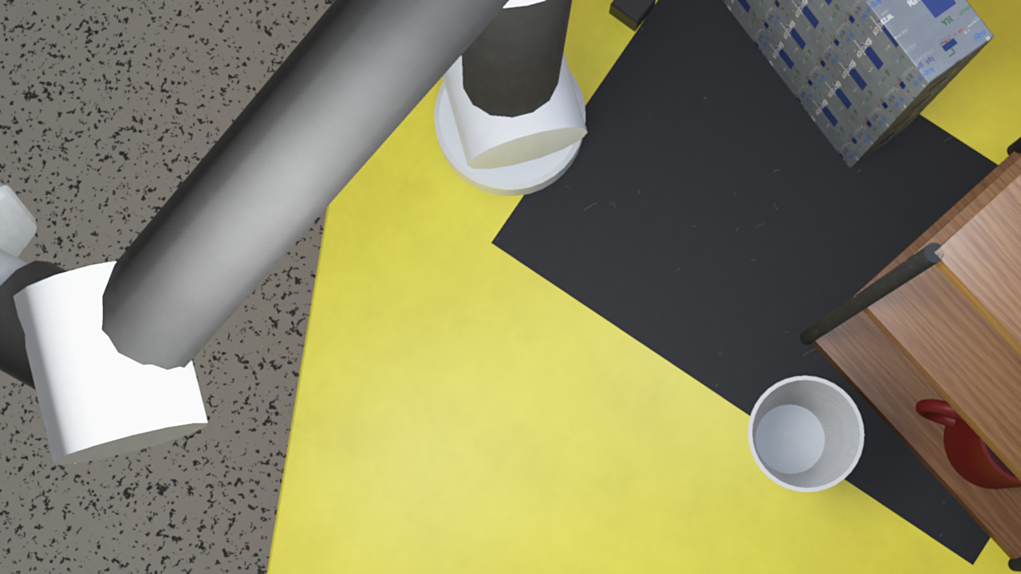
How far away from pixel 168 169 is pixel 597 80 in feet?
3.08

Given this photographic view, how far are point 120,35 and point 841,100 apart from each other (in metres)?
1.20

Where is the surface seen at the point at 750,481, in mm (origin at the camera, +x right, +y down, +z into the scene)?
(191, 155, 1400)

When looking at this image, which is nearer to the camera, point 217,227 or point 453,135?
point 217,227

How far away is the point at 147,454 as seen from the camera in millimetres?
2185

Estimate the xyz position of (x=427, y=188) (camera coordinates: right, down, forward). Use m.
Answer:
(-0.068, -0.081, 1.433)

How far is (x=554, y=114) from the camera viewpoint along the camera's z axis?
1.27m

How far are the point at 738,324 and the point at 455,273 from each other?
23.2 cm

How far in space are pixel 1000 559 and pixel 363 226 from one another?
0.57 meters

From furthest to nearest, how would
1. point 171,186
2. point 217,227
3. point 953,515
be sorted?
point 171,186, point 953,515, point 217,227

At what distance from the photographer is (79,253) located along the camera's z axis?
222.0 cm

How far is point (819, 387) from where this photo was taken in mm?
1342

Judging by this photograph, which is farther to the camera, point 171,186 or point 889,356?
point 171,186

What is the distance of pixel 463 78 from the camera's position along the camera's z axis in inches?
49.51

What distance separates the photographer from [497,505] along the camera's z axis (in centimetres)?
139.7

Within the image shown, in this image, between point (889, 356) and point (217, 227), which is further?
point (889, 356)

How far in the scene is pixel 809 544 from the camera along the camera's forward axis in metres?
1.39

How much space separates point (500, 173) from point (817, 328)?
27.9 cm

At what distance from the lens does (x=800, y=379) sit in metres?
1.33

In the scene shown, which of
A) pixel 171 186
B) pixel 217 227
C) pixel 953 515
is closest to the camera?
pixel 217 227

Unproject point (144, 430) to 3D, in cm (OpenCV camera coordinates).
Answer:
(-20.8, 8.1, 99.5)

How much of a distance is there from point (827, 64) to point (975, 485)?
1.163 feet

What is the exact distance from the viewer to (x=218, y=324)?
3.312 ft
